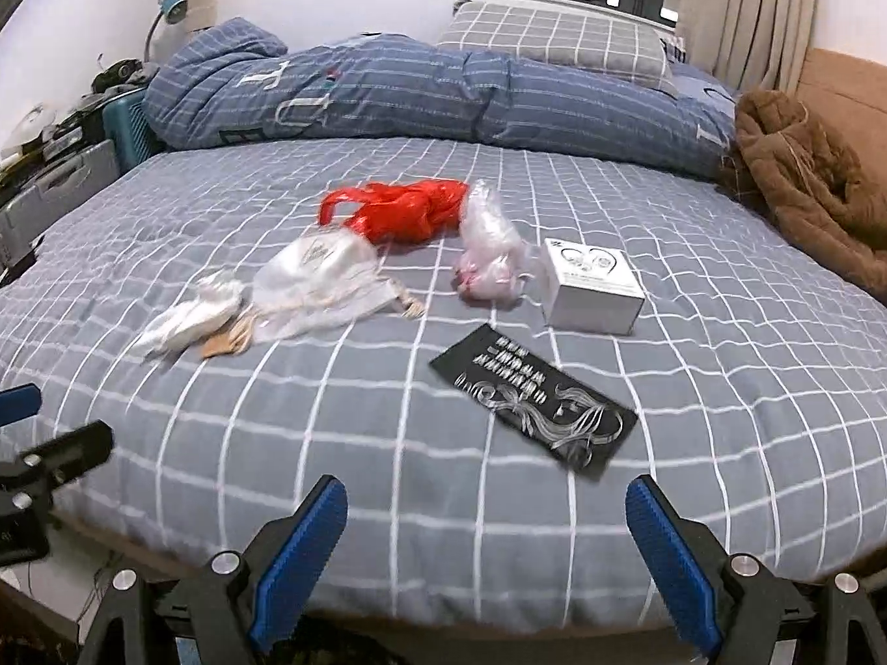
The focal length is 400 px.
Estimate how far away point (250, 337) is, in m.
0.24
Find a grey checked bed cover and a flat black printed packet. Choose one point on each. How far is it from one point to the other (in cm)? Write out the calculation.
Grey checked bed cover: pixel (362, 448), depth ≈ 19.3 cm
Flat black printed packet: pixel (533, 407), depth ≈ 22.7 cm
Difference in the image plane ≈ 9.0 cm
Depth difference = 22.7 - 19.3 = 3.4 cm
Straight-line distance = sqrt(difference in the image plane^2 + depth difference^2) = sqrt(9.0^2 + 3.4^2) = 9.6 cm
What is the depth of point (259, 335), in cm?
24.3
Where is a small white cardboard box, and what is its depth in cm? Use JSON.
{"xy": [590, 283], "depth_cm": 28.0}
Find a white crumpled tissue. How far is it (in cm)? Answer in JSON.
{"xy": [190, 317], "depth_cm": 22.4}
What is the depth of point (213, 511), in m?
0.17
